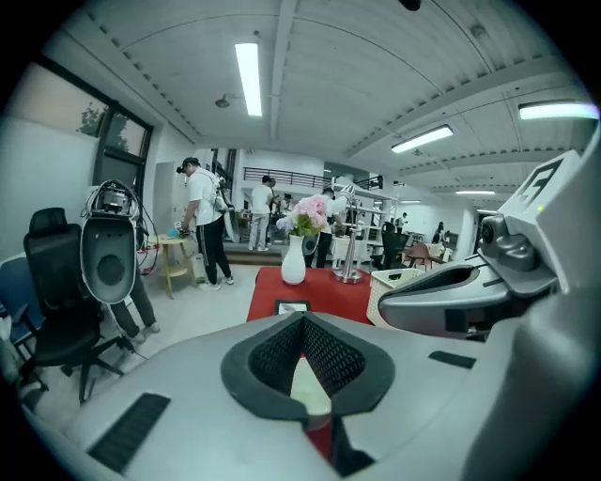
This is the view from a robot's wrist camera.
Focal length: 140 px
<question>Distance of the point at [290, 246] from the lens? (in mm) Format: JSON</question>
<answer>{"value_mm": 567}</answer>
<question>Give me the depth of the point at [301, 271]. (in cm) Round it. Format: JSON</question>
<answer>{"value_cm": 57}</answer>
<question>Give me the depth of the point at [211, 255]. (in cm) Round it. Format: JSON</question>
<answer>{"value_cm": 162}</answer>
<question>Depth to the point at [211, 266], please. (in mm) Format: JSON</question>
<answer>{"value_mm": 1638}</answer>
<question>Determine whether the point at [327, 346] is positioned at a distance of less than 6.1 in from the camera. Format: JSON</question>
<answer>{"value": true}</answer>
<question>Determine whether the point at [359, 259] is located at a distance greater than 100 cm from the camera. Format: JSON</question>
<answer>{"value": true}</answer>
